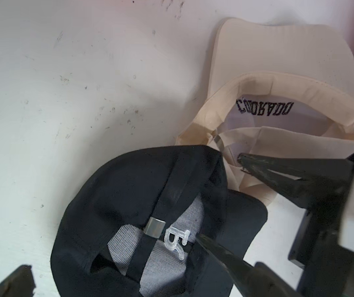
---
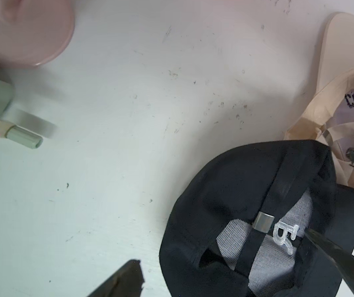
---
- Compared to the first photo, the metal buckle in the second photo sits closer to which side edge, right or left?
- Right
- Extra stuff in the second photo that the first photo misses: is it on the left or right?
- Left
